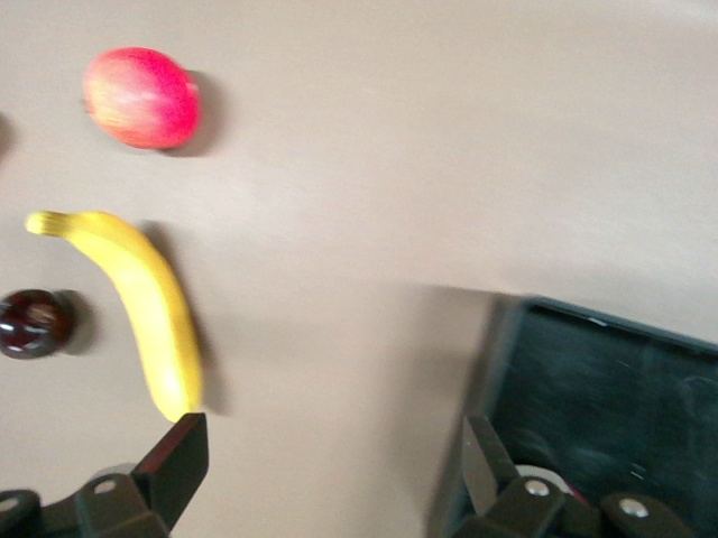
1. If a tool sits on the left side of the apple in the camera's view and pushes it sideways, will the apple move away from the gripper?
no
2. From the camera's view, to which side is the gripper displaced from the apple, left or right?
right
